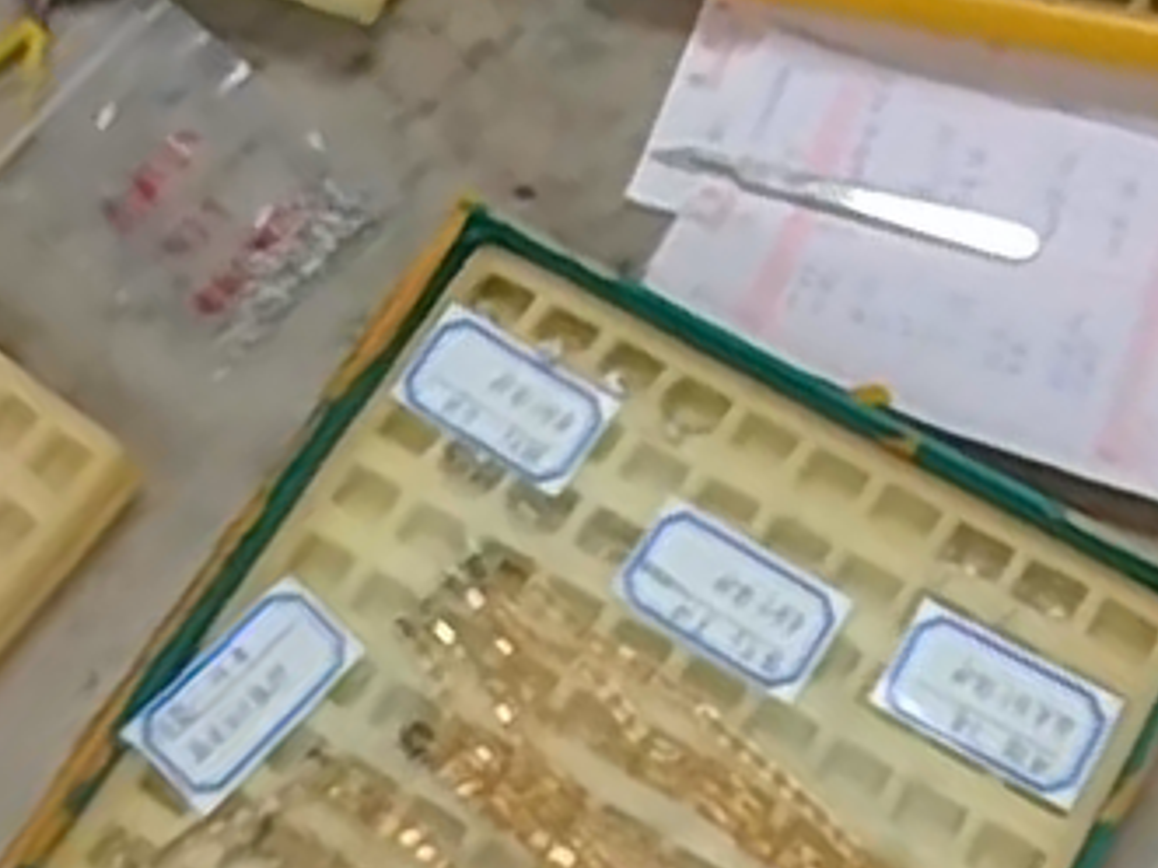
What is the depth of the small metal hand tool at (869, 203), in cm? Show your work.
Edge pixels: (652, 150), (1039, 252)
Real span across the line of sight ≈ 13.4 cm
Span in the image = sqrt((1039 - 652)^2 + (252 - 150)^2) = 400 px
Focal length ≈ 1980 px
Depth = focal length * real span / span in the image = 1980 * 13.4 / 400 = 66.3 cm
